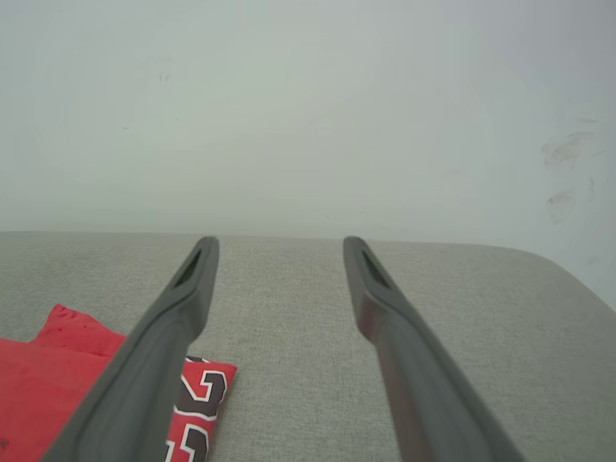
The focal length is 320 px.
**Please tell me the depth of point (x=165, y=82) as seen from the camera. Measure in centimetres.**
55.2 centimetres.

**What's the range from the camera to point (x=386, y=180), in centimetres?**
62.0 centimetres.

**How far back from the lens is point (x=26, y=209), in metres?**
0.703 metres.

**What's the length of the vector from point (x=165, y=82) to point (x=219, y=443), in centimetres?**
58.0 centimetres.

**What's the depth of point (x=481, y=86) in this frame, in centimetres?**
53.9 centimetres.

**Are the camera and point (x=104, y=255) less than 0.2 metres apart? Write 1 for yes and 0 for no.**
0

